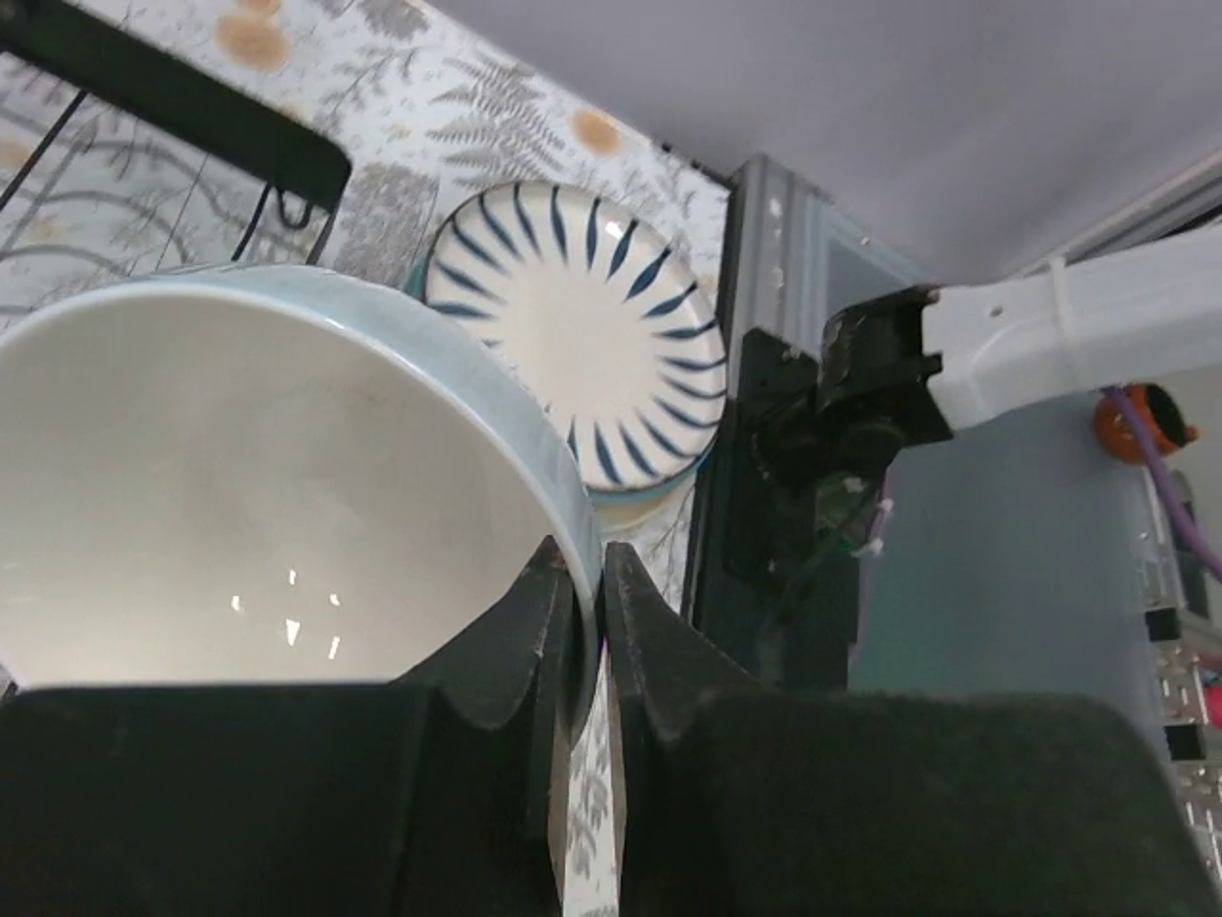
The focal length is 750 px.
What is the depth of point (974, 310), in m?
0.389
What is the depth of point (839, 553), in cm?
53.1
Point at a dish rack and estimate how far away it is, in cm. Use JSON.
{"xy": [104, 115], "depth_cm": 38.5}
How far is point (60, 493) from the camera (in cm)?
13.5
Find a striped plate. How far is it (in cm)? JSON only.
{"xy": [545, 268], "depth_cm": 45.6}
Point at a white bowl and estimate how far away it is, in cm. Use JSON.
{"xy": [273, 476], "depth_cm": 15.5}
